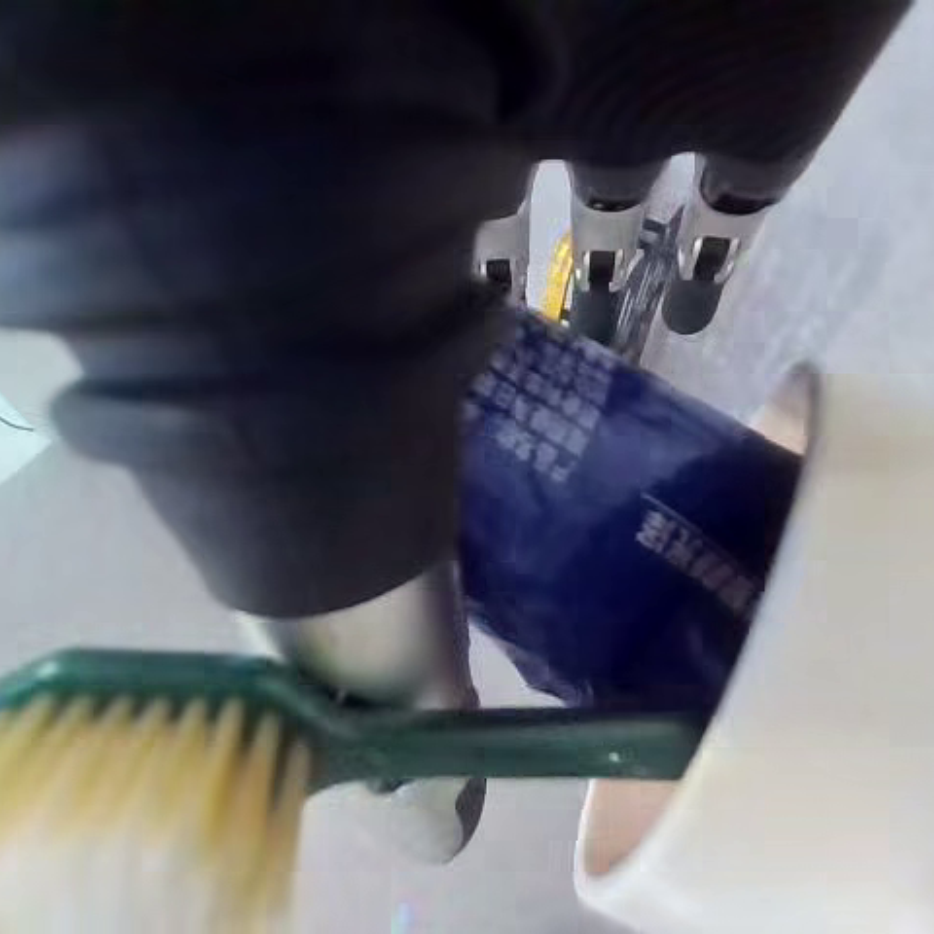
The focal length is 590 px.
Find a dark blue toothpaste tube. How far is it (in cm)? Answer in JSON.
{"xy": [617, 510], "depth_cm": 9.3}
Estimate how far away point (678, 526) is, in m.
0.092
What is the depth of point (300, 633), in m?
0.067
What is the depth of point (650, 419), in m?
0.097
